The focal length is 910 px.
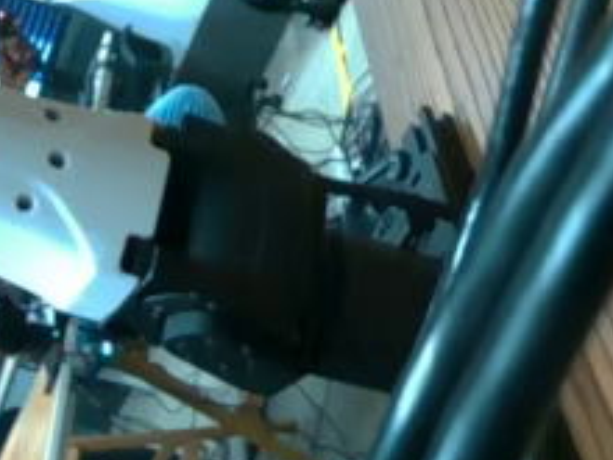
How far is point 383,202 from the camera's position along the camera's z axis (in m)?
0.44

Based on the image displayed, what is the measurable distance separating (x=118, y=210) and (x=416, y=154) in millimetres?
206

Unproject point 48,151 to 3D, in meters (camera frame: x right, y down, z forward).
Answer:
(-0.084, -0.026, 0.303)

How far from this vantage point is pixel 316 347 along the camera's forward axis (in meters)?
0.36

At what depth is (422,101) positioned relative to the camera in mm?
538

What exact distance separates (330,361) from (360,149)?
0.829 ft

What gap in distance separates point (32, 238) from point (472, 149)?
243 mm

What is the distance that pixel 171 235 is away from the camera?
31.6 centimetres

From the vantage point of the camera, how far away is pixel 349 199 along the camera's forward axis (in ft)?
1.46

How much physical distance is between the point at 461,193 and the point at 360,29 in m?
0.28

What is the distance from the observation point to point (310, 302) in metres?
0.35

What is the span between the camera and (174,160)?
0.32 m

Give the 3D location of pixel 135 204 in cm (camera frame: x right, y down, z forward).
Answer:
(-5.7, -0.9, 30.9)

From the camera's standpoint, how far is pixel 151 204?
1.017ft

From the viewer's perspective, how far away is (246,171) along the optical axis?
334 mm

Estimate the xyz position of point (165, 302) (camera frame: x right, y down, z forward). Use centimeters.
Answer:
(-4.8, 2.5, 32.2)
